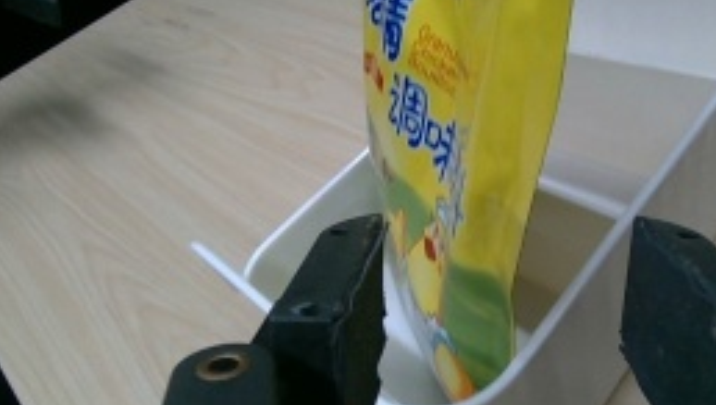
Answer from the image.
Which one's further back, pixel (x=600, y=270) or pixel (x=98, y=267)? Pixel (x=98, y=267), it's more distant.
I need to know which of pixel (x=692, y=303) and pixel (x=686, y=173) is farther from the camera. Pixel (x=686, y=173) is the farther one.
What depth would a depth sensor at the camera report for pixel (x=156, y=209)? Roughly 399 mm from the viewpoint.
